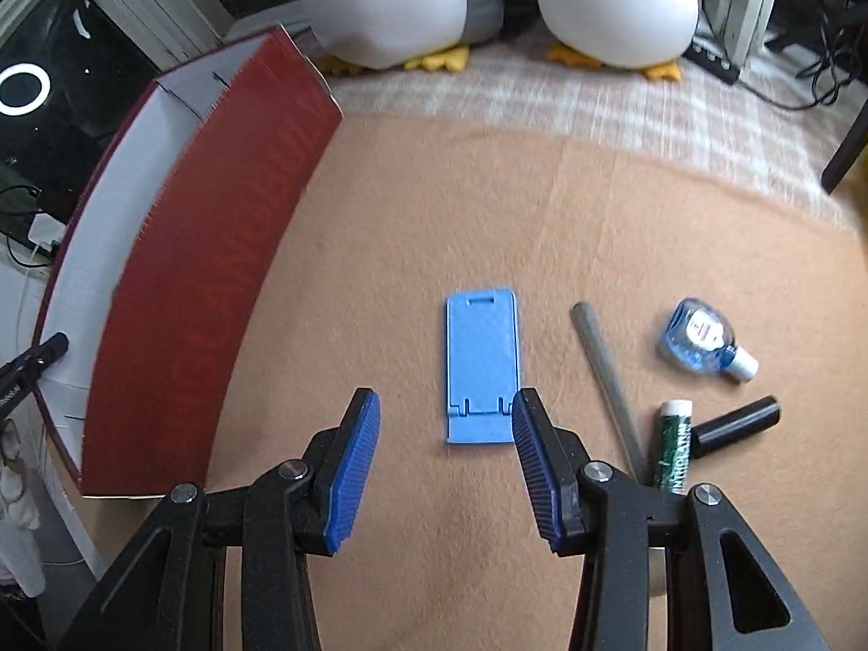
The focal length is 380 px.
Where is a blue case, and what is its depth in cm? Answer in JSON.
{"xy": [481, 321], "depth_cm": 19.0}
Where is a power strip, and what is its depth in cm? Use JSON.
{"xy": [697, 54], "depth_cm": 21.0}
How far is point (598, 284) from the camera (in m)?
0.185
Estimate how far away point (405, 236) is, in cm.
22.3
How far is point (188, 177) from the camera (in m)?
0.166
